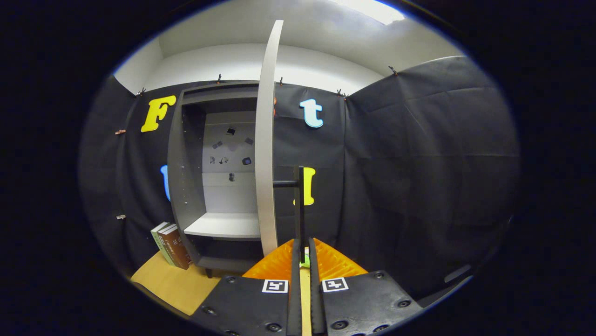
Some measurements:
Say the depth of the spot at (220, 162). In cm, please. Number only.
70.5
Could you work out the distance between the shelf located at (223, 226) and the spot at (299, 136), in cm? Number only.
87.6
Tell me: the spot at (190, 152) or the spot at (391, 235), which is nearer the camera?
spot at (190, 152)
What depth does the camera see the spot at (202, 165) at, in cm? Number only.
68.3
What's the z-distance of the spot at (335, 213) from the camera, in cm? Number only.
122.9
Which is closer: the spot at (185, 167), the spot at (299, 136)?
spot at (185, 167)
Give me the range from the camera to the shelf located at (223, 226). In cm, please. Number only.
53.3
